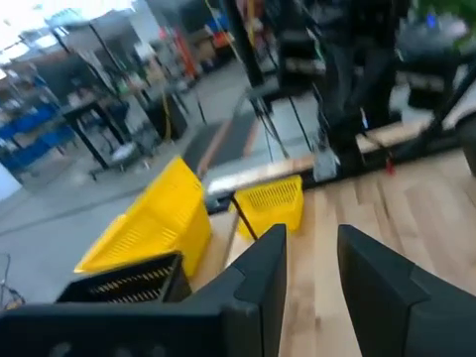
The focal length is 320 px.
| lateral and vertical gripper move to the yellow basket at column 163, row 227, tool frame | 16.5 cm to the left, 14.0 cm down |
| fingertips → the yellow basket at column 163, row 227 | 34.4 cm |
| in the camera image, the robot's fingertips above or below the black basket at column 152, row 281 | above |
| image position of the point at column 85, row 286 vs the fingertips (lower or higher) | lower |
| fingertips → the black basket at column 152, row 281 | 32.3 cm |
